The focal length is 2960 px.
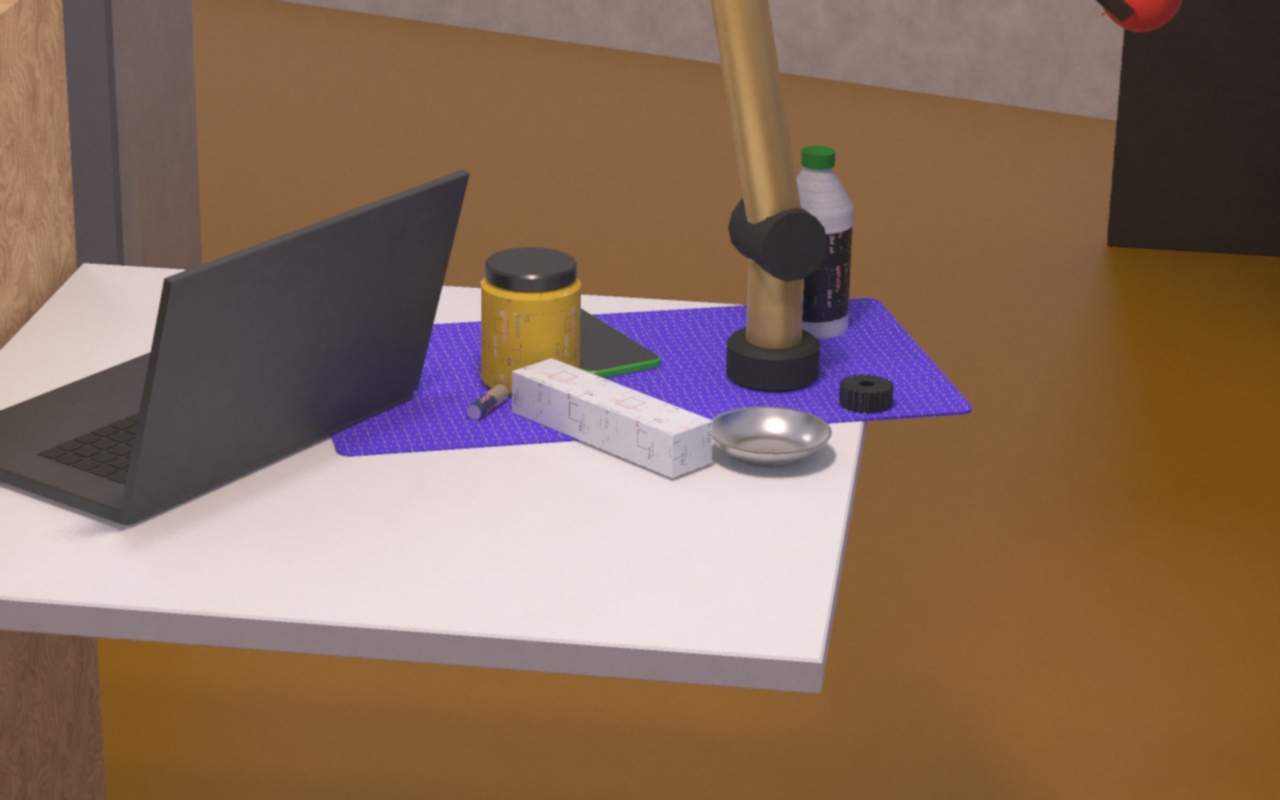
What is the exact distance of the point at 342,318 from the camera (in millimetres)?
2322

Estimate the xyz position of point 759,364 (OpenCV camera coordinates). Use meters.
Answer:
(0.101, -0.030, 2.492)

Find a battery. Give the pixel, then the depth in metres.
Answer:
[487, 402], 2.438 metres

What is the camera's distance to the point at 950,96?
587.6 centimetres

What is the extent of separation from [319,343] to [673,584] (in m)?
0.36

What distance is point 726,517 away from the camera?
2.27 metres

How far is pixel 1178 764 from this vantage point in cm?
333.0

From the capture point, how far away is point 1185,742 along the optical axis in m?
3.38

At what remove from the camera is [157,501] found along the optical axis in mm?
2239

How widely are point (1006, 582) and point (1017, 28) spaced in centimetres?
223.1

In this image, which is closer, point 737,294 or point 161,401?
point 161,401

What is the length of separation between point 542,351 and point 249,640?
46.3cm

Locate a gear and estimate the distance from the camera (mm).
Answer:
(866, 394), 2456 mm

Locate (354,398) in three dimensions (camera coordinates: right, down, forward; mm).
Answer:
(-231, -1, 2397)

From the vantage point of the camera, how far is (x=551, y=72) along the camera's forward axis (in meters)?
5.99

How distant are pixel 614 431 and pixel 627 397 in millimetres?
37

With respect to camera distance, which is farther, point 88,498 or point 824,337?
point 824,337

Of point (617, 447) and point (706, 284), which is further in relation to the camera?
point (706, 284)

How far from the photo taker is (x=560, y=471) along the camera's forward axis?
234.3 cm
